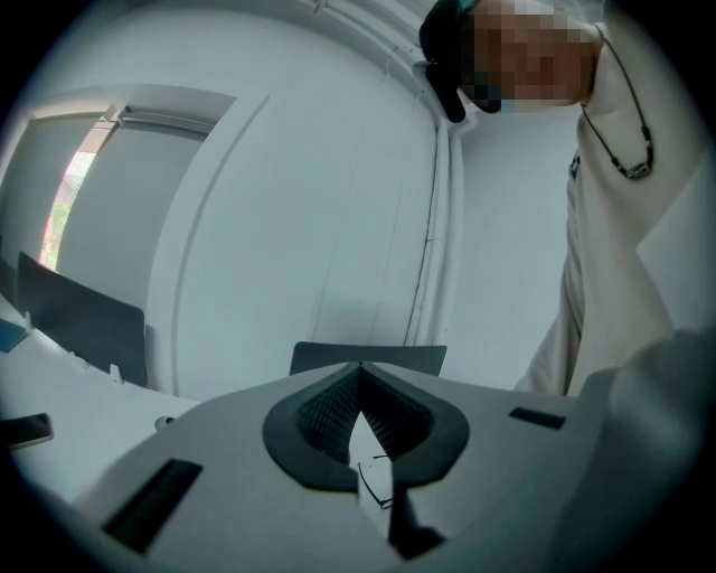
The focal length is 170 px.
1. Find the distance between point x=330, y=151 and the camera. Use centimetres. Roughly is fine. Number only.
58
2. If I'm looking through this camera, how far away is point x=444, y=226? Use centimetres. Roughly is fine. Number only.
90
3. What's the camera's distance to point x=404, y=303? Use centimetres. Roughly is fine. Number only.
84
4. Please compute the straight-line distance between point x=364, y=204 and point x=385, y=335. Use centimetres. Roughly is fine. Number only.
60
